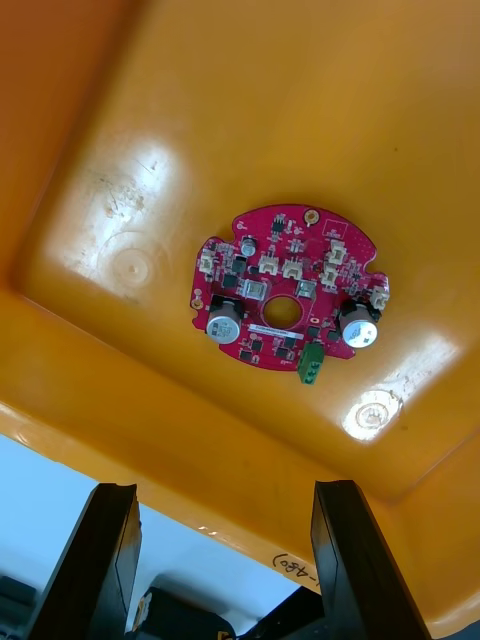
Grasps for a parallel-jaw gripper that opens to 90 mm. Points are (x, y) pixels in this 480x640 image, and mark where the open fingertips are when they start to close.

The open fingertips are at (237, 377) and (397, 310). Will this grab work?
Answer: Yes

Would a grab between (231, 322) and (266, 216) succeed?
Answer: No

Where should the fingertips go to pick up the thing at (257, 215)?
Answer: [[215, 343], [292, 180]]

